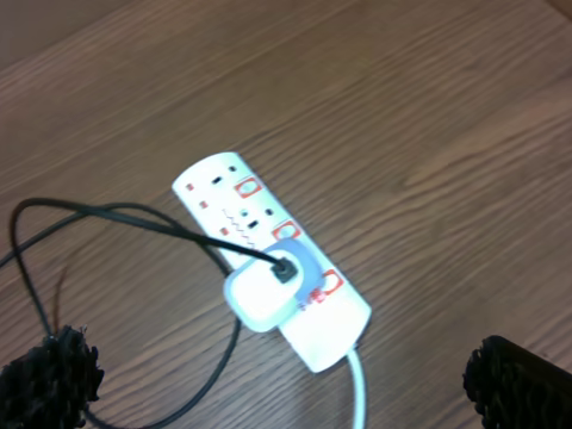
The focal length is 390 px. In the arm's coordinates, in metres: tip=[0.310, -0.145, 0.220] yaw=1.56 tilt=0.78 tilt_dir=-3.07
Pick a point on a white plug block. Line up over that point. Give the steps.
White plug block: pixel (236, 209)
Where the gripper would land: (315, 353)
Gap right in the image ≈ -0.066 m
Gap up in the image ≈ 0.116 m
Image right, in the arm's axes = (cos(yaw), sin(yaw)) = (cos(1.56), sin(1.56)) = (0.011, 1.000)
Image up, in the arm's axes = (-sin(yaw), cos(yaw)) = (-1.000, 0.011)
Move = gap right × image right + gap up × image up = -0.066 × (0.011, 1.000) + 0.116 × (-1.000, 0.011) = (-0.117, -0.065) m
New position = tip + move = (0.310, -0.145) + (-0.117, -0.065) = (0.193, -0.210) m
Distance to move = √((-0.117)² + (-0.065)²) = 0.134 m
Lined up already (within 0.02 m)? 0.134 ≥ 0.02, so no
